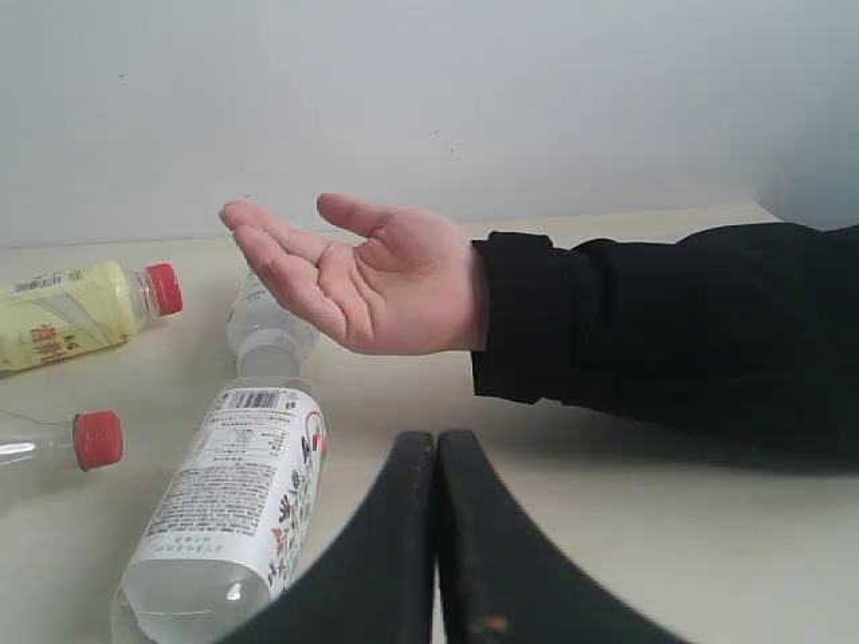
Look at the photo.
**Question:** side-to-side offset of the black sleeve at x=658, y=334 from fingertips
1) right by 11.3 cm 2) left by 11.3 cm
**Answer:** 1)

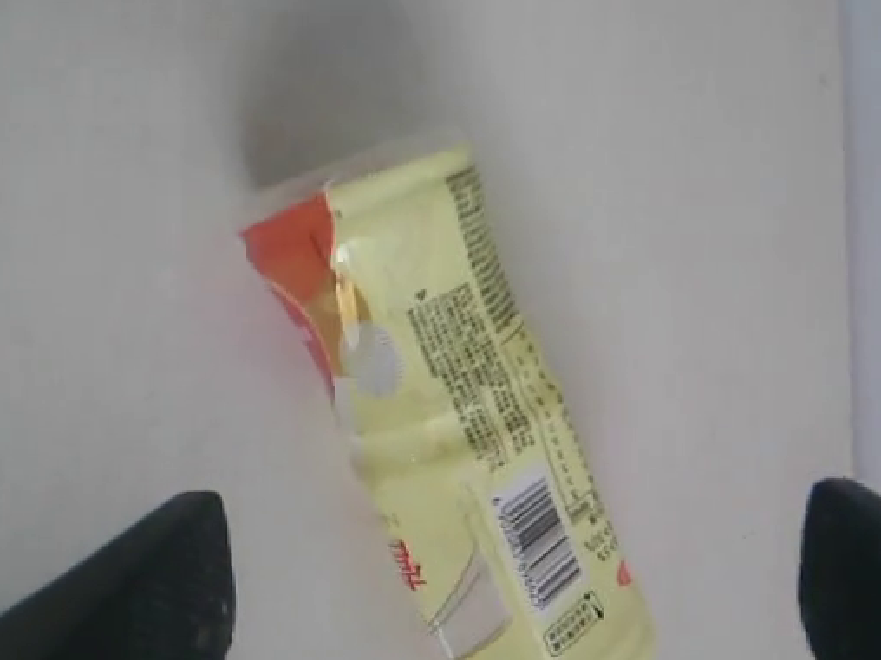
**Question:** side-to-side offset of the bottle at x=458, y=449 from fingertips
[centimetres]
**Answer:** left by 1.3 cm

